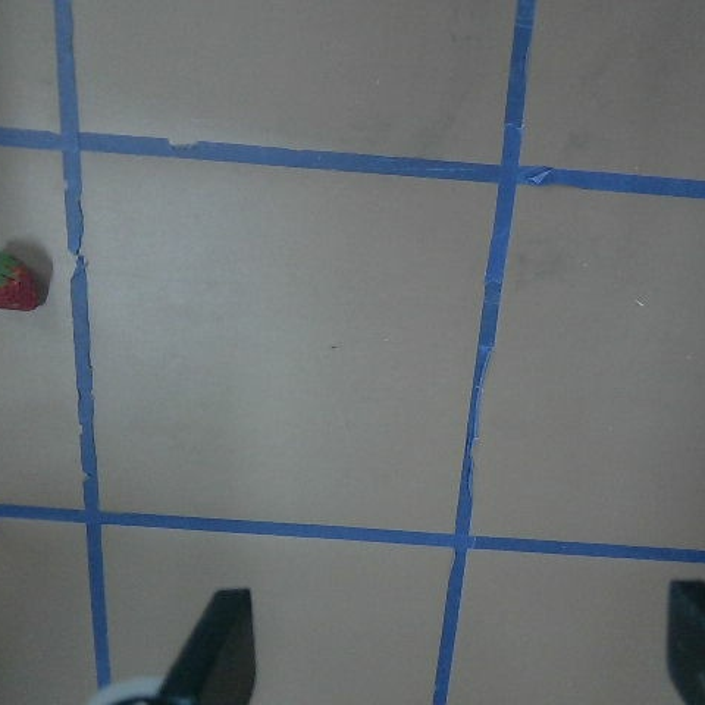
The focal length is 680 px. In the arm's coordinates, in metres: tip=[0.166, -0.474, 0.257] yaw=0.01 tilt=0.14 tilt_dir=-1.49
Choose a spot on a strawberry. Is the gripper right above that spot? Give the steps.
Strawberry: at (2, 282)
Spot straight below the gripper: (424, 347)
Offset right in the picture: about -0.230 m
Offset up in the picture: about 0.049 m
Picture right, in the arm's axes = (cos(yaw), sin(yaw)) = (cos(0.01), sin(0.01)) = (1.000, 0.010)
Picture up, in the arm's axes = (-sin(yaw), cos(yaw)) = (-0.010, 1.000)
Move = offset right * picture right + offset up * picture up = -0.230 * (1.000, 0.010) + 0.049 * (-0.010, 1.000) = (-0.230, 0.047) m
Goal = tip + move = (0.166, -0.474) + (-0.230, 0.047) = (-0.064, -0.427) m
Length of the move = sqrt((-0.230)^2 + 0.047^2) = 0.235 m
Lined up (within 0.02 m)? 0.235 >= 0.02, so no
